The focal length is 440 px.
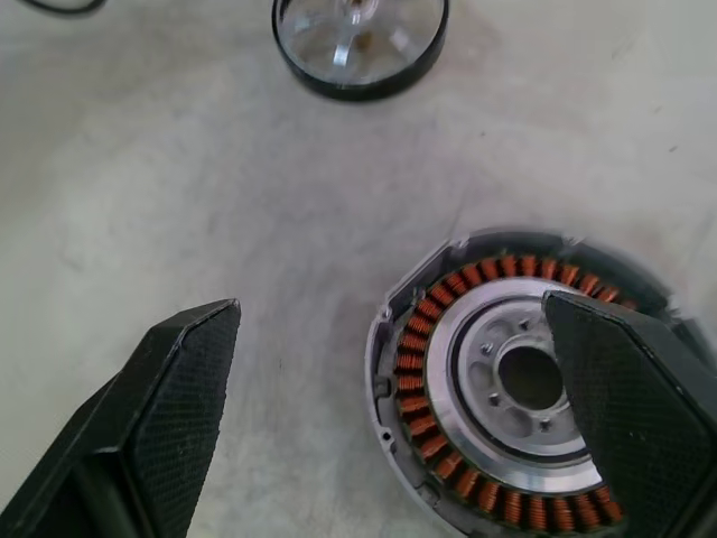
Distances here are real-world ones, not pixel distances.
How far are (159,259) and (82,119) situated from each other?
9.4 centimetres

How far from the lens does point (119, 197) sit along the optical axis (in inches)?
7.44

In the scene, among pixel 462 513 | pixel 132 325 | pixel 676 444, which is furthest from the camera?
pixel 132 325

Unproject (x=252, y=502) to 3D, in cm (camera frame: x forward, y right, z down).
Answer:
(13.5, -3.1, 7.1)

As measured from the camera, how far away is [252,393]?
0.489 feet

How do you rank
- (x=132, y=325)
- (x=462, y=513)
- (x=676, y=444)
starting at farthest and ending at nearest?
(x=132, y=325) > (x=462, y=513) > (x=676, y=444)

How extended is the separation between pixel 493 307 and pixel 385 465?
0.058 meters

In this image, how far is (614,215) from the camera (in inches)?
6.59

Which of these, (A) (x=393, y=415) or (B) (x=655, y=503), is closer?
(B) (x=655, y=503)

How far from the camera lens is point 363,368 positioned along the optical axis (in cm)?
14.9

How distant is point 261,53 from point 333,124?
63 mm

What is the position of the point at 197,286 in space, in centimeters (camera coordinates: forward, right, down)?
(16.8, -5.9, 0.6)

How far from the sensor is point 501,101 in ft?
0.650

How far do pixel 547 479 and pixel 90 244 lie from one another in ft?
0.601

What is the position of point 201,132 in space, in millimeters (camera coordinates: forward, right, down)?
(202, -70, -63)

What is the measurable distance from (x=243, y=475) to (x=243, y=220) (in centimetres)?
9.5

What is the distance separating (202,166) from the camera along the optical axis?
0.635 feet

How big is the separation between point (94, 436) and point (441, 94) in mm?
193

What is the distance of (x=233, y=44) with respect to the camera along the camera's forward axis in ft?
0.746

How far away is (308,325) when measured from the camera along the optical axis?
158mm

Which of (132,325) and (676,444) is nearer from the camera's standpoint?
(676,444)

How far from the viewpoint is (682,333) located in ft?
0.435
